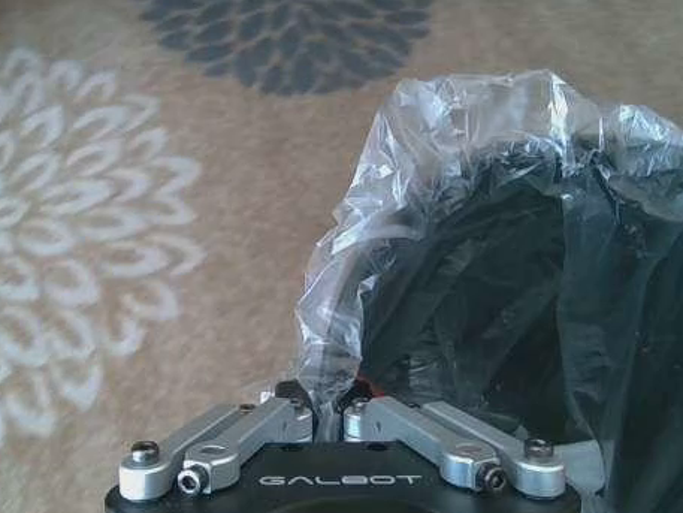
What depth would a depth sensor at the camera report for the surface at (257, 246), in metres? A rough figure will do. Tell me briefly. Depth: 0.55 m.
Judging from the image, how far is the surface at (192, 350) from the surface at (11, 467), in metres? A rough figure will do. Tell me briefly. Estimated: 0.16 m.
Looking at this photo, what's the depth of the surface at (192, 350), in metres? A rough figure will do. Tell me briefly. The depth is 0.49 m.
what is distance of the surface at (537, 380) to the camera
Report lengths in metres. A rough figure will do. Tell me briefly. Roughly 0.26 m from the viewpoint.
Compute the depth of the surface at (659, 27) in camera coordinates. Report lengths in metres. A rough figure will do. Tell me briefly. Depth: 0.80 m.
